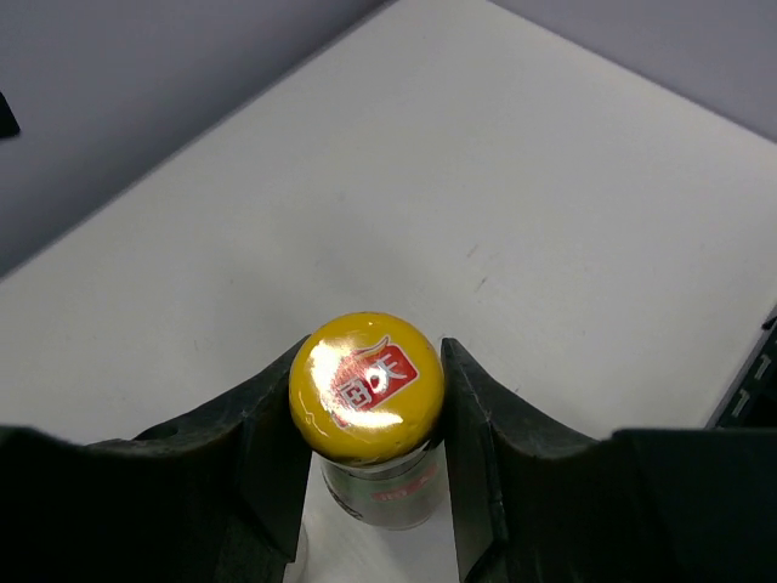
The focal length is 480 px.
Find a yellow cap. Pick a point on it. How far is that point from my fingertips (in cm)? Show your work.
Where the fingertips would meet: pixel (381, 348), depth ≈ 14.9 cm
Yellow cap: pixel (366, 381), depth ≈ 10.2 cm
Ahead = object depth - fingertip depth = 10.2 - 14.9 = -4.7 cm
Right of the fingertips ≈ -0.2 cm
Down from the fingertips ≈ 0.1 cm
Distance = √(ahead² + right² + down²) = √((-4.7)² + (-0.2)² + 0.1²) = 4.7 cm
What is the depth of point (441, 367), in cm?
11.0
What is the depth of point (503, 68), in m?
0.448
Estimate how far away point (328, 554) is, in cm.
28.7
